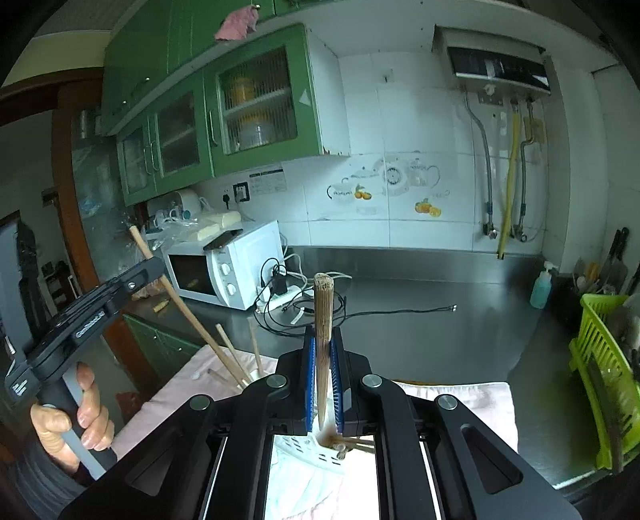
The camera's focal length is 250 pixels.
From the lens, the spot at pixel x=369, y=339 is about 636 mm away.
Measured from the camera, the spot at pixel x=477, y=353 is 507 mm away.
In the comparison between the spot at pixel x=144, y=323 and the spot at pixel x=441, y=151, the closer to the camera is the spot at pixel x=441, y=151.
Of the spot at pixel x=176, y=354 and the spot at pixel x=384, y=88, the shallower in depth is the spot at pixel x=384, y=88.
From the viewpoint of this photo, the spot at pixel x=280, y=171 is 946 mm away.
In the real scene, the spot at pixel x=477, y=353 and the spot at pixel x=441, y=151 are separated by 652 mm, point to point.
